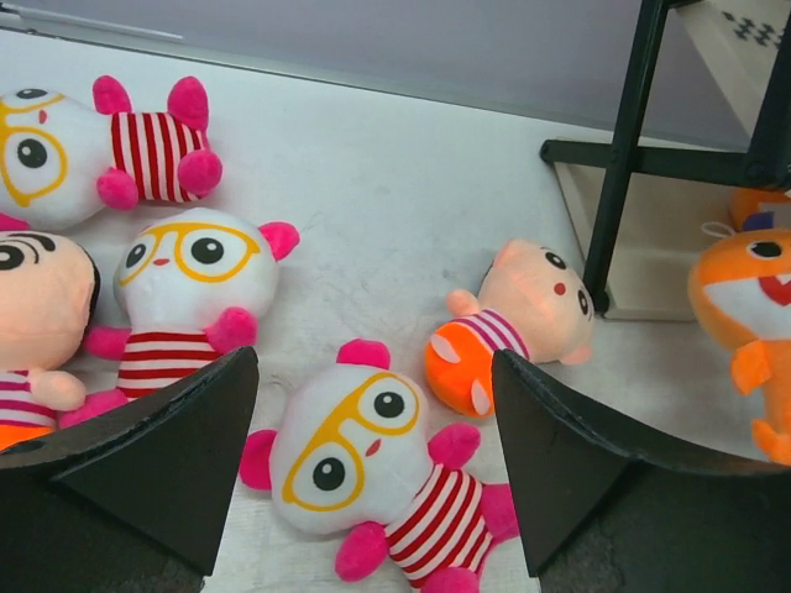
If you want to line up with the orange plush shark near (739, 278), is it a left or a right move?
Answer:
right
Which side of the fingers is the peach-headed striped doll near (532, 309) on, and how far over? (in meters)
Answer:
0.116 meters right
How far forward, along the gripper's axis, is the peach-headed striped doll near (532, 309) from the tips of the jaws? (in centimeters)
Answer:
16.6 centimeters
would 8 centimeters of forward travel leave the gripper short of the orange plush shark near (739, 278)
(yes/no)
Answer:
yes
